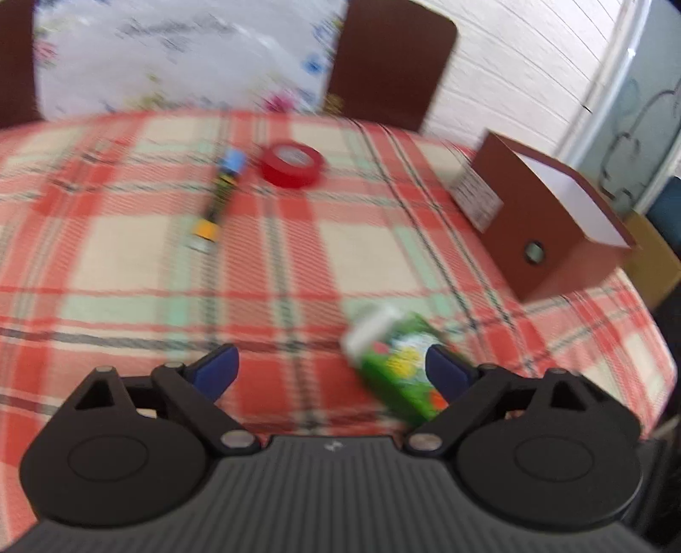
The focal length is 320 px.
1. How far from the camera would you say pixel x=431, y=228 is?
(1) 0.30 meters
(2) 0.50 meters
1
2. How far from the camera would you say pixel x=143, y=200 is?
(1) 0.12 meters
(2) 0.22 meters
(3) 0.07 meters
2
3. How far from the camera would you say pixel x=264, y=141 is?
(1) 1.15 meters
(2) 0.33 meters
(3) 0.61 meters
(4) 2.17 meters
2
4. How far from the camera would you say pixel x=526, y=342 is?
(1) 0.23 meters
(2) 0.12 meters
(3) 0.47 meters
1
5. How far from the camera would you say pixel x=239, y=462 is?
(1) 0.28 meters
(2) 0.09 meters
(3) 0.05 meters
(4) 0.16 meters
3
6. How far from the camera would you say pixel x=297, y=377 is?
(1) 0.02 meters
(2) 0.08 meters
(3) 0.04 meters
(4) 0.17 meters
4
